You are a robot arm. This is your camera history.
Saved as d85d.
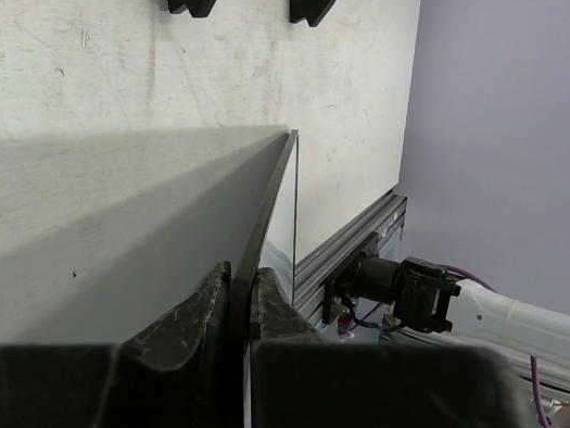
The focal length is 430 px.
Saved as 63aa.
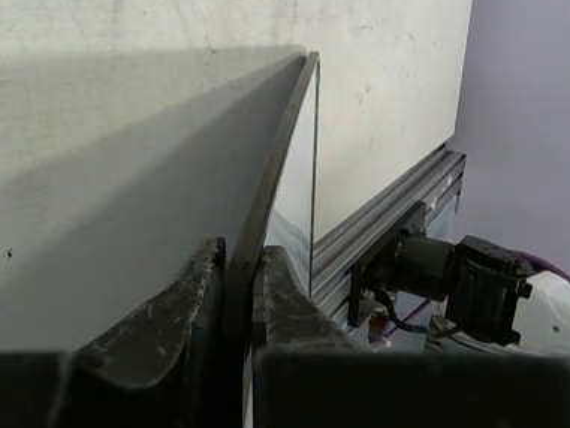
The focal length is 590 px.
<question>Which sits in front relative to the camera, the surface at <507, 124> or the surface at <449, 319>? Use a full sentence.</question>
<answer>Of the surface at <507, 124> and the surface at <449, 319>, the one in front from the camera's view is the surface at <449, 319>.</answer>
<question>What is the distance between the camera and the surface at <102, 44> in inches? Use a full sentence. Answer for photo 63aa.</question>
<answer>In camera coordinates, the surface at <102, 44> has a depth of 8.7 inches.</answer>
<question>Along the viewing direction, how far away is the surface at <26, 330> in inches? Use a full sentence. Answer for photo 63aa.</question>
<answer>The surface at <26, 330> is at a depth of 8.7 inches.</answer>
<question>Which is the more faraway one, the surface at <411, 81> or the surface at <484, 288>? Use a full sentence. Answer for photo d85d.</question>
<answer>Of the two, the surface at <411, 81> and the surface at <484, 288>, the farther is the surface at <411, 81>.</answer>
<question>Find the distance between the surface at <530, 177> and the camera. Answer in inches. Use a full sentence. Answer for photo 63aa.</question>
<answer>The camera is separated from the surface at <530, 177> by 31.8 inches.</answer>
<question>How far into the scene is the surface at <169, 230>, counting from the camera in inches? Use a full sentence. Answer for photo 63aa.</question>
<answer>The camera depth at the surface at <169, 230> is 11.3 inches.</answer>
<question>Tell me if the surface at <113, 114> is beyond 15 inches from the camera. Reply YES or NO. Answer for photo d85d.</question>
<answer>NO</answer>
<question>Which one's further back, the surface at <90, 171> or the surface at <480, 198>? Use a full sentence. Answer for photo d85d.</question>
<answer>For the surface at <90, 171> versus the surface at <480, 198>, the deeper object is the surface at <480, 198>.</answer>
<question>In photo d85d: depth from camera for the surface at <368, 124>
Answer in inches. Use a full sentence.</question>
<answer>The estimated depth of the surface at <368, 124> from the camera is 22.6 inches.</answer>
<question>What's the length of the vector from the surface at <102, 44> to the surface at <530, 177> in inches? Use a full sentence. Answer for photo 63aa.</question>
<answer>The surface at <530, 177> lies at a distance from the surface at <102, 44> of about 28.1 inches.</answer>
